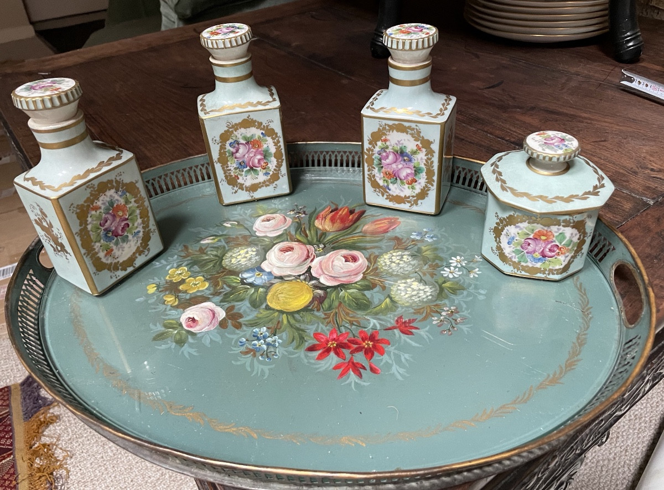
camera range to the painted tin tray near x=332, y=338: 65.8 cm
depth reading for the porcelain bottle near x=83, y=193: 66.4 cm
camera range to the octagonal porcelain jar: 64.3 cm
range the porcelain stopper near x=48, y=99 to the painted tin tray near x=332, y=338: 28.4 cm
the spot at pixel x=164, y=270 or the porcelain stopper near x=48, y=99 farther away: The spot at pixel x=164, y=270
distance the octagonal porcelain jar near x=541, y=206 to the porcelain bottle near x=83, y=193: 36.5 cm
the spot at pixel x=84, y=297 distance from lens: 71.2 cm
